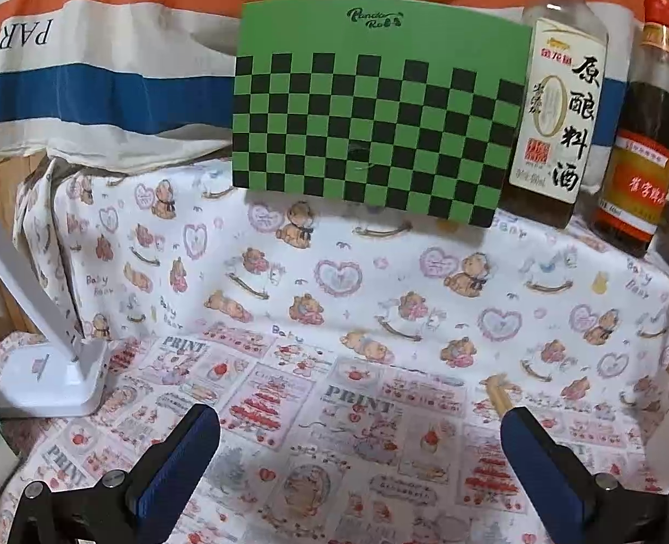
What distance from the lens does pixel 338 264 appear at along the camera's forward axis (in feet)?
0.820

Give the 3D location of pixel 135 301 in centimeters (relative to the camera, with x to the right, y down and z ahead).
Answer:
(-23.4, 2.8, 34.1)

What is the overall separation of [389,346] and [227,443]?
6.02 inches

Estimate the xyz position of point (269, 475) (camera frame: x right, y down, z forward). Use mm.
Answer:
(-43, 125, 178)

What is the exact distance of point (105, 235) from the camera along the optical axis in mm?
311

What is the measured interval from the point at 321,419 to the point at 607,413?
0.282 m

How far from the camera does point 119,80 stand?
0.770 ft

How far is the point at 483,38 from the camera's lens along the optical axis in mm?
137

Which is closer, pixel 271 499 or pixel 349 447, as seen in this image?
pixel 271 499

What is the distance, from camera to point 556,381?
244mm

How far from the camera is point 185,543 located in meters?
0.126

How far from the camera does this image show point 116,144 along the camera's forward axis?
25.4 centimetres

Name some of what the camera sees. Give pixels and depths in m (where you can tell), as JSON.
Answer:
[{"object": "green-and-black checkerboard", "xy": [375, 110], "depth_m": 0.175}, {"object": "cooking-wine bottle", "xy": [555, 110], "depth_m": 0.182}, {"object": "white desk lamp", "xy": [49, 377]}]

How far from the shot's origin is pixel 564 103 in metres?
0.177

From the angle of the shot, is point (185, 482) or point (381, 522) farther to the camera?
point (381, 522)

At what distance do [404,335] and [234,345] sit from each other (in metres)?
0.150

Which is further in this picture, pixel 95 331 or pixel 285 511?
pixel 95 331

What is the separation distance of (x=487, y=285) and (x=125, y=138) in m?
0.346
